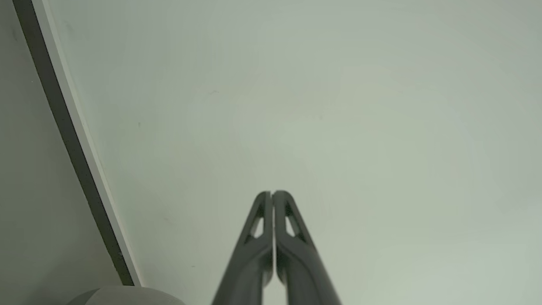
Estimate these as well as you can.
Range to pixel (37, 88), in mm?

About 605 mm.

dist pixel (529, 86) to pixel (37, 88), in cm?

About 105.9 cm.

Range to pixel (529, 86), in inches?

About 24.0 in.

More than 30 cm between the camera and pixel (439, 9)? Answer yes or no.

Yes.

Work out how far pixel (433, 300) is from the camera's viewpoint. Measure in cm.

About 91.7 cm.

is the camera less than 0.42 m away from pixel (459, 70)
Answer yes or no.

No.

